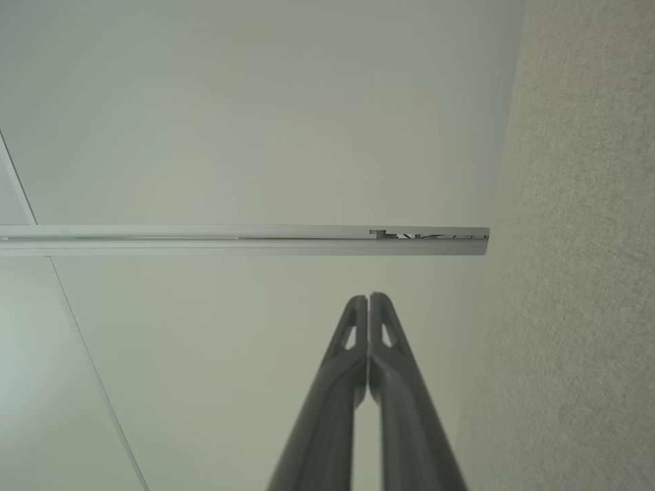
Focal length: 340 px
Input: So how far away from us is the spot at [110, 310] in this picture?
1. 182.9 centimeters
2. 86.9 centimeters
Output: 2
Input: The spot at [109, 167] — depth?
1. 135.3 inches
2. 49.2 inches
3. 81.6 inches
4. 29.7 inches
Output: 4
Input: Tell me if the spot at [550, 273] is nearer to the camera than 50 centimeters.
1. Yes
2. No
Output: 1
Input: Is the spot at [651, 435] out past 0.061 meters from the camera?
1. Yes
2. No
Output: 1
